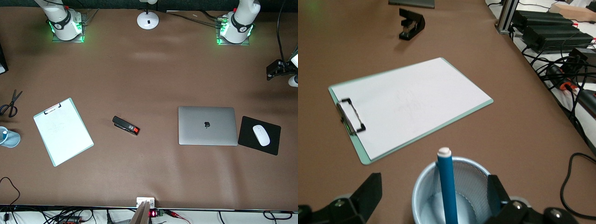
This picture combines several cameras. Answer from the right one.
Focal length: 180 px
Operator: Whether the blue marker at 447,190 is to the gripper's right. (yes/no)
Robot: Yes.
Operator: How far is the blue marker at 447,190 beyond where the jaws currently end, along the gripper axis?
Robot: Around 2.2 cm.
